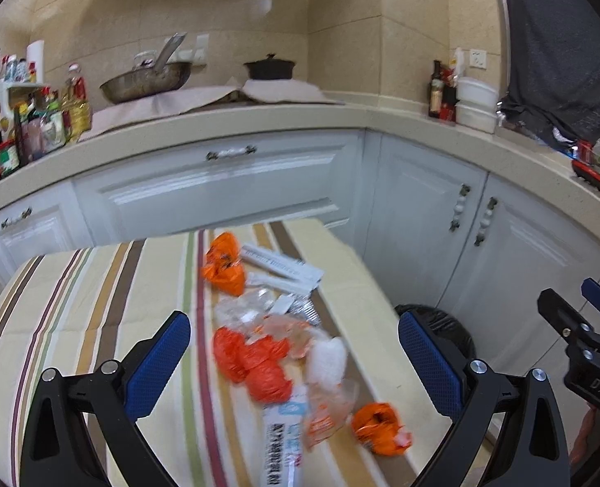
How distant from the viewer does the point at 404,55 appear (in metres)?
0.689

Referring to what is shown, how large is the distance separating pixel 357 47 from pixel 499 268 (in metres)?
0.877

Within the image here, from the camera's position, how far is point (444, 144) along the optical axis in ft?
1.564

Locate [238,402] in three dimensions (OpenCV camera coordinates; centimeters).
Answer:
(-6.0, 15.8, 21.1)

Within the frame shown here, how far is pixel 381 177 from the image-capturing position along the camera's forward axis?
726 mm

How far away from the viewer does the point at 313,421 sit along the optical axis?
0.532 feet

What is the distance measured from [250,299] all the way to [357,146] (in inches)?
24.39

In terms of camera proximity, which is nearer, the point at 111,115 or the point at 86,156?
the point at 86,156

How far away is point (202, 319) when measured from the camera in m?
0.298

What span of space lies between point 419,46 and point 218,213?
98.1cm

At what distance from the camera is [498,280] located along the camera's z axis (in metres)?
0.448

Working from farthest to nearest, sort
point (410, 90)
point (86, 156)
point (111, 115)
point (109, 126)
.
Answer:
1. point (410, 90)
2. point (111, 115)
3. point (109, 126)
4. point (86, 156)

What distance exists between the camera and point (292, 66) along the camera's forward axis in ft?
2.430

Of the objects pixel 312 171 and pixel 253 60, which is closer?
pixel 312 171

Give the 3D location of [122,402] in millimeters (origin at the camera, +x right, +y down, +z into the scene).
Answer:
(-54, 49, 52)

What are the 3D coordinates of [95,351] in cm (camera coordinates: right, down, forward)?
(-26.6, 14.3, 22.8)

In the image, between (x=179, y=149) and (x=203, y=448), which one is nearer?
(x=203, y=448)

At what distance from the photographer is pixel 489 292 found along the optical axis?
47.6 centimetres

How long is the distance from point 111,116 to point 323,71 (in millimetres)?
888

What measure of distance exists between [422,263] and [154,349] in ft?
2.343

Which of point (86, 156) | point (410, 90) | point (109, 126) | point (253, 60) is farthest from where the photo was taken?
point (253, 60)

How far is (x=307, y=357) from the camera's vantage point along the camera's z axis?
0.771 feet

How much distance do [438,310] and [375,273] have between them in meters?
0.307
